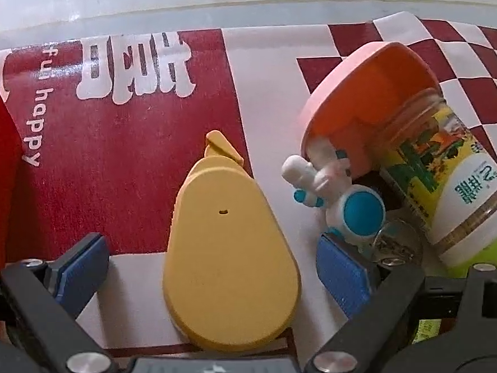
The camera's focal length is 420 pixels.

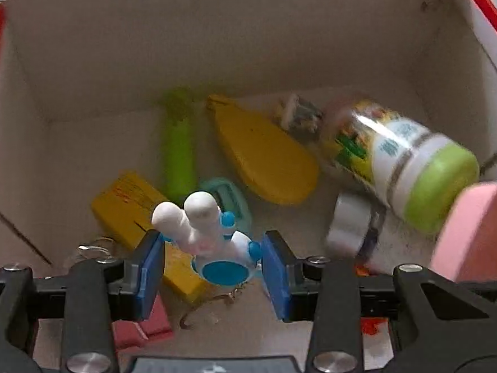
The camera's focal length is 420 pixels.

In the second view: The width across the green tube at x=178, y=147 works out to 0.020 m.
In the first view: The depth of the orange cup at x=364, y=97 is 0.156 m.
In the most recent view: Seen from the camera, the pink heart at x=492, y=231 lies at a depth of 0.137 m.
